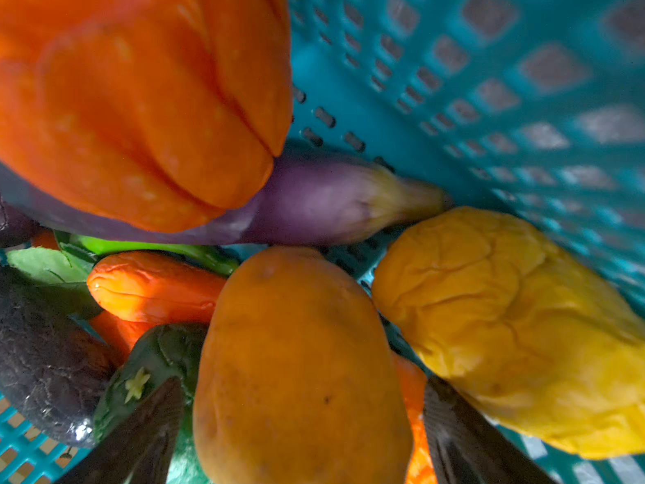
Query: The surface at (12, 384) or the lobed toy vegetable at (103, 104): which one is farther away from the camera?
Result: The surface at (12, 384) is further away.
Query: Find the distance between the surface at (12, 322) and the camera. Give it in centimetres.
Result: Around 12.4 centimetres.
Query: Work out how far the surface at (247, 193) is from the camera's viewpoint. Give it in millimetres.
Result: I'd estimate 69 millimetres.
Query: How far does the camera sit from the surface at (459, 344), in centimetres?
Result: About 7.7 centimetres.
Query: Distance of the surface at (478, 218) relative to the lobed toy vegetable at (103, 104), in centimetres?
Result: My estimate is 9.5 centimetres.
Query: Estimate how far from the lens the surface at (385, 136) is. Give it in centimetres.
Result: 10.7 centimetres from the camera.
